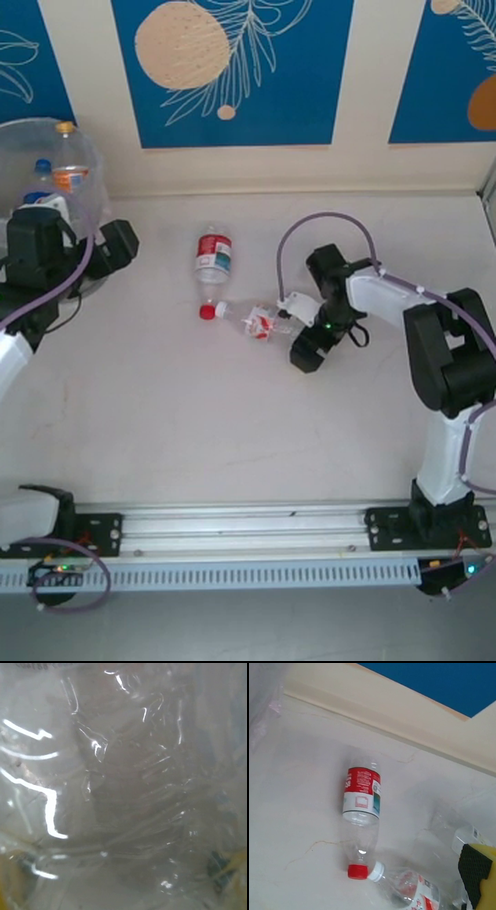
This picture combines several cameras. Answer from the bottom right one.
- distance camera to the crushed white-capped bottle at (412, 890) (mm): 360
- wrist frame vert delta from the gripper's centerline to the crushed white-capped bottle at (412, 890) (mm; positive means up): -255
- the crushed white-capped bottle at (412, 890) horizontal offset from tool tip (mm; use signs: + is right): 108
